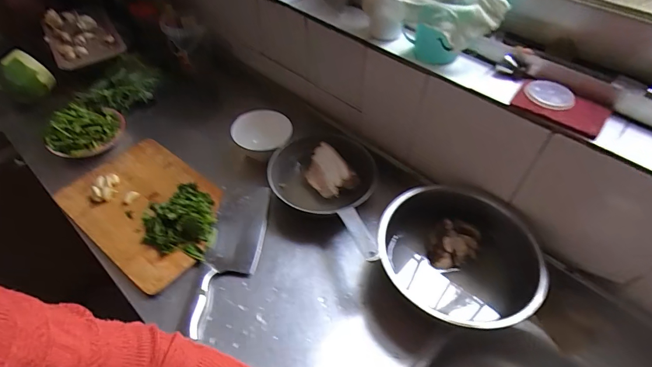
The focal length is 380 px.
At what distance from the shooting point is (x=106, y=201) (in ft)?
2.395

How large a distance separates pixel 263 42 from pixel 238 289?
2.082ft

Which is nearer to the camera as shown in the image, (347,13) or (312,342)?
(312,342)

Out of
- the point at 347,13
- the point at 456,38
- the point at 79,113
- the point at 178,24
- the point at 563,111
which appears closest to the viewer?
the point at 563,111

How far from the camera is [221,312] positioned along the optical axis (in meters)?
0.602

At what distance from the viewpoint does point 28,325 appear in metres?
0.242

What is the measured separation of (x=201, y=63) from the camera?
1072mm

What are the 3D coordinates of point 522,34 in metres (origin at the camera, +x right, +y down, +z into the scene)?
(0.305, -0.231, 0.586)

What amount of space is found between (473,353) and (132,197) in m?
0.700

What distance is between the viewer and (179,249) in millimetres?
659

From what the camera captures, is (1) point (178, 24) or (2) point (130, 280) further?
(1) point (178, 24)

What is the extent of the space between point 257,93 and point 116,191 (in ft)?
1.548

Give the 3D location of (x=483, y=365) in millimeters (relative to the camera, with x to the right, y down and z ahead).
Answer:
(275, 317, 658)

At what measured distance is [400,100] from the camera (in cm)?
77.7

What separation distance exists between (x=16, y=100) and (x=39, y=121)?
9.0 centimetres

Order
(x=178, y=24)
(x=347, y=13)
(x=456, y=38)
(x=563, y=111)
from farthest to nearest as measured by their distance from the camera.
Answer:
(x=178, y=24) > (x=347, y=13) > (x=456, y=38) > (x=563, y=111)

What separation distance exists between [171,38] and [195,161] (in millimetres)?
333

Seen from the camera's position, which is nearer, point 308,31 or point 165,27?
point 308,31

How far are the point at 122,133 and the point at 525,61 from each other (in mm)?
831

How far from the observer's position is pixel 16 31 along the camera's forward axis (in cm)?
94.7

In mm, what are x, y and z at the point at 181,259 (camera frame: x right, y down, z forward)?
(-249, 130, 648)

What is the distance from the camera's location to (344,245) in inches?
27.15

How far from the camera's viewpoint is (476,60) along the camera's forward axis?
2.003 ft
